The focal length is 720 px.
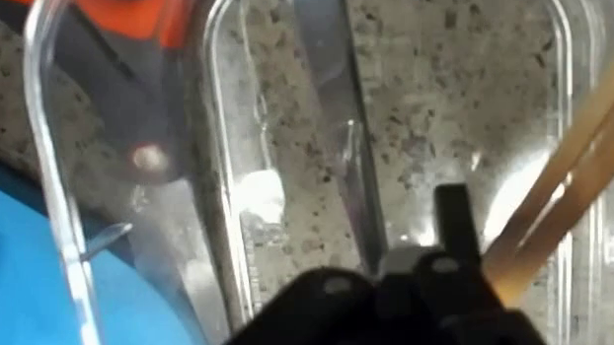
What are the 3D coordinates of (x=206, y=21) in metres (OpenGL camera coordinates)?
(-0.026, 0.041, -0.203)

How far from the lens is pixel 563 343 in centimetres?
20.9

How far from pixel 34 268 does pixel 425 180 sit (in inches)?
4.82

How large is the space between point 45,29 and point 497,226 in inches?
4.90

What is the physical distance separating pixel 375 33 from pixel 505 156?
4.9 centimetres

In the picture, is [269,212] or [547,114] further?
[269,212]

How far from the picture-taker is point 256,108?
0.689 ft

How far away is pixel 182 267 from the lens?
0.713 ft

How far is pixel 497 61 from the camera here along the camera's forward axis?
0.188 metres

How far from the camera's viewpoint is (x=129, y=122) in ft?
0.655

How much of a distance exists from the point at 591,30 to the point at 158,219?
129 millimetres

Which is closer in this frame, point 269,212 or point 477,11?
point 477,11

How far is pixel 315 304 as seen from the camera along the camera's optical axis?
0.116m

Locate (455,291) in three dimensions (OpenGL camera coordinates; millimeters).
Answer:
(25, -20, -117)

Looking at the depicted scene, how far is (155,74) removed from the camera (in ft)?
0.658

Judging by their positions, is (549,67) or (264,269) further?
(264,269)

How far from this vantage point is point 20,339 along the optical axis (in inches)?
9.77

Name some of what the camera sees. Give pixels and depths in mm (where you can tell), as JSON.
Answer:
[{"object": "blue lid", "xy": [54, 342], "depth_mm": 245}, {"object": "glass bowl", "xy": [431, 27]}]
